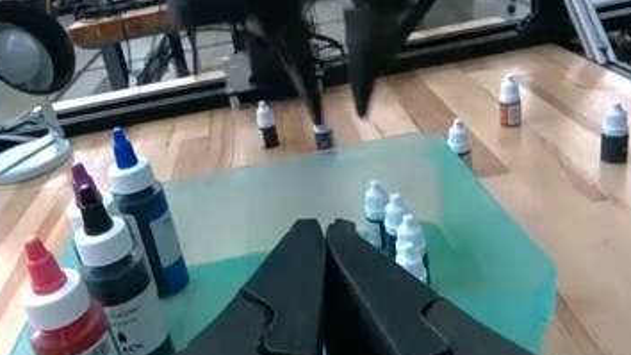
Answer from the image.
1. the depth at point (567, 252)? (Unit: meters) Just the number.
0.387
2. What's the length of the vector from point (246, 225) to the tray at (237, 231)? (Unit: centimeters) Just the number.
0.8
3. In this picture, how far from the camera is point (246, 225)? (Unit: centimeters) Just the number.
43.8
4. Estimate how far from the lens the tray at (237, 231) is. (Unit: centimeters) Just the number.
43.7
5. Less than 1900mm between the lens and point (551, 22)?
yes
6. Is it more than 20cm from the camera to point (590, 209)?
yes
